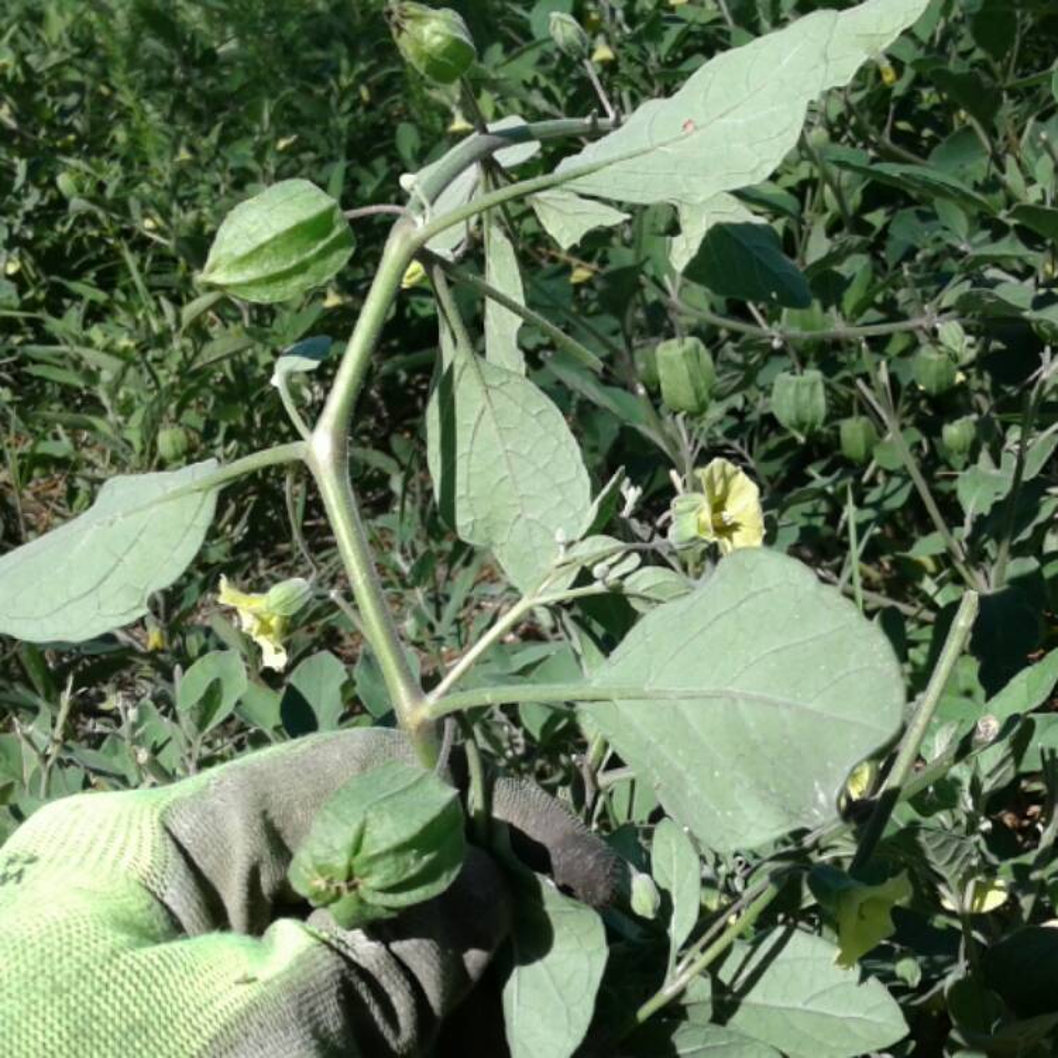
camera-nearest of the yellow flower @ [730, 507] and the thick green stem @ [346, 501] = the thick green stem
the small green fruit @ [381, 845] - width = 2.4 cm
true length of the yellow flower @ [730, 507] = 2.0 cm
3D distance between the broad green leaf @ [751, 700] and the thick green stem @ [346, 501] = 8.7 cm
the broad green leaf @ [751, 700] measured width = 4.5 cm
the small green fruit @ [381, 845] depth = 41.1 cm
